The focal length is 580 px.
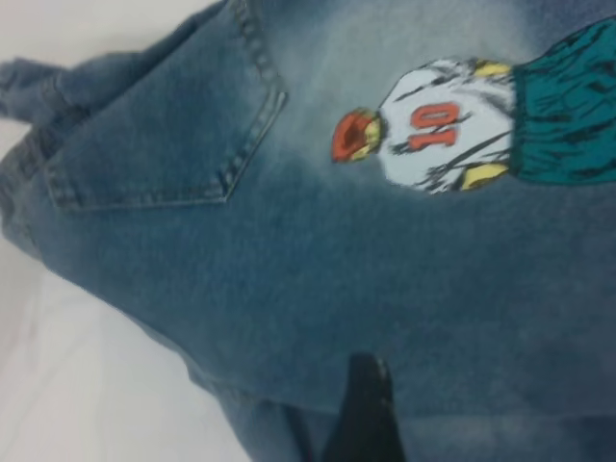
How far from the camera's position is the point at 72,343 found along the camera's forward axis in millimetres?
408

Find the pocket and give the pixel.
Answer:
[163,124]

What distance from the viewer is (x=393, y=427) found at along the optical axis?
9.2cm

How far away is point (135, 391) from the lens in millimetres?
361

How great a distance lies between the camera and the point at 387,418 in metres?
0.098

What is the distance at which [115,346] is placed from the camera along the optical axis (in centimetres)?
38.3

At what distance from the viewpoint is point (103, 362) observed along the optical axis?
1.267ft

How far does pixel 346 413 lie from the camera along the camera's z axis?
9.6 cm
